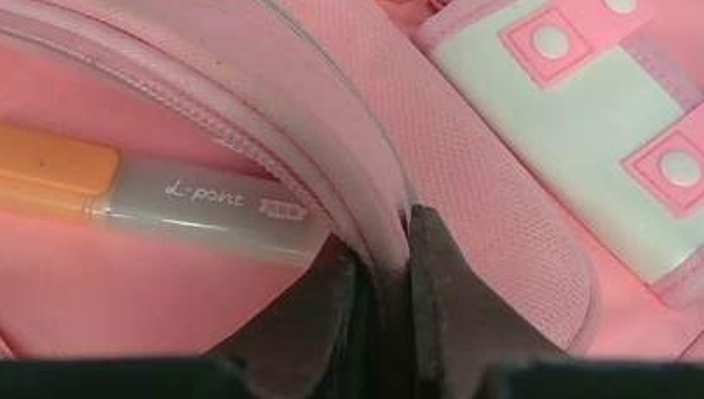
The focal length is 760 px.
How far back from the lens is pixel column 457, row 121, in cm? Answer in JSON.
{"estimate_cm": 22.2}

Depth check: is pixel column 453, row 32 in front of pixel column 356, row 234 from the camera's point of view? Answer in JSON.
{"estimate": false}

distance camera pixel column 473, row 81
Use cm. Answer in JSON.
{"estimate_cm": 23.6}

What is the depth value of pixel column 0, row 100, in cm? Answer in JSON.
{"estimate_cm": 21.6}

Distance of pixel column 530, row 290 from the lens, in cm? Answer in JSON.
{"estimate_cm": 20.5}

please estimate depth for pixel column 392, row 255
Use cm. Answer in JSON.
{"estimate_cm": 11.6}

